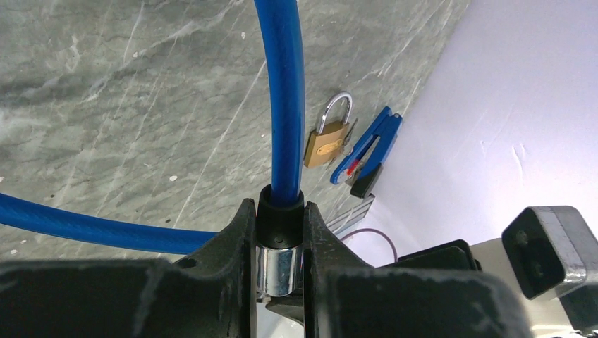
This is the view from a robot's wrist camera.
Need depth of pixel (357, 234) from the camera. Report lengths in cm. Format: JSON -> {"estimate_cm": 82.9}
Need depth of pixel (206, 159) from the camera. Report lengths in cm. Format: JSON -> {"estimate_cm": 27.6}
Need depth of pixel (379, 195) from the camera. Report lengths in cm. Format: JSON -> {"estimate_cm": 75.3}
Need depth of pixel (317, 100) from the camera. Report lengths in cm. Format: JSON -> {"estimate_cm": 34.5}
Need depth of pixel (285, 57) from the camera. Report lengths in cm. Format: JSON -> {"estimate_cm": 9.4}
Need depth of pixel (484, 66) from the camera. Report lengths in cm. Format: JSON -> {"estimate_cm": 54.2}
